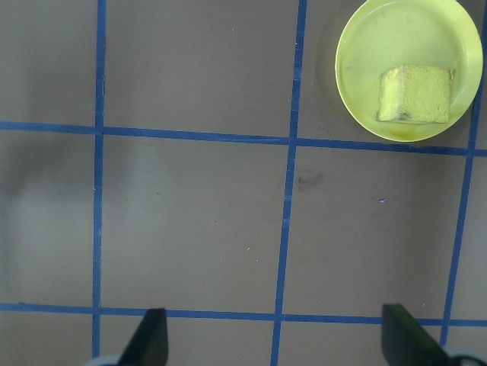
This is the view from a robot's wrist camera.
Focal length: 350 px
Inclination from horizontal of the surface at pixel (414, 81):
5 deg
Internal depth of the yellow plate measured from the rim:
1.6cm
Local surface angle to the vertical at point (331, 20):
90 deg
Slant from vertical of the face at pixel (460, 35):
52 deg
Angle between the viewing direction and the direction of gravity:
8 deg
